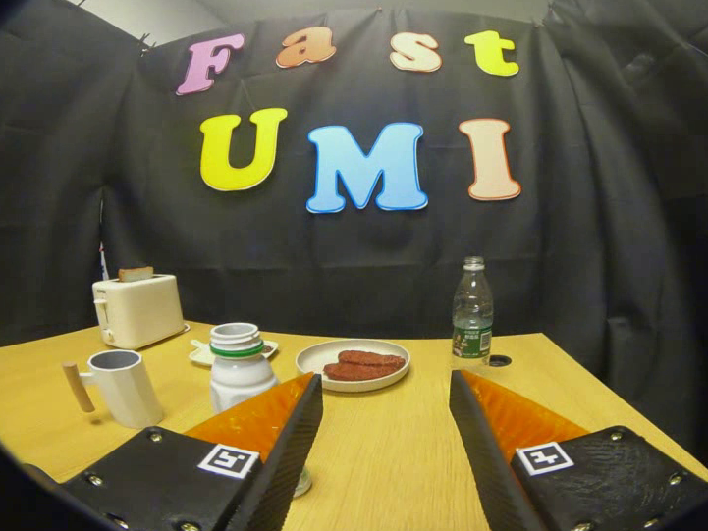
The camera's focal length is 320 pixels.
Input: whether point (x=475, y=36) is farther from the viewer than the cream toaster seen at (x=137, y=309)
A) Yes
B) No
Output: A)
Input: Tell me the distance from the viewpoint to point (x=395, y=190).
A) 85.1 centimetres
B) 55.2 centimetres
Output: A)
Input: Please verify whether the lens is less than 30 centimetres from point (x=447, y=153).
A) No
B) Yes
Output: A)
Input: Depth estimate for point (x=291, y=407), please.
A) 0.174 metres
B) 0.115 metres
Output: B)
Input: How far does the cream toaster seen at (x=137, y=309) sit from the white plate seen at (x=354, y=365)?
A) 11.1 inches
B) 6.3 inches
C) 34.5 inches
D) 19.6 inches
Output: D)
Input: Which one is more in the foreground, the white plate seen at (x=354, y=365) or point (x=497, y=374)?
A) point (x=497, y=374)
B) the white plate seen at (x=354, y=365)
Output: A)
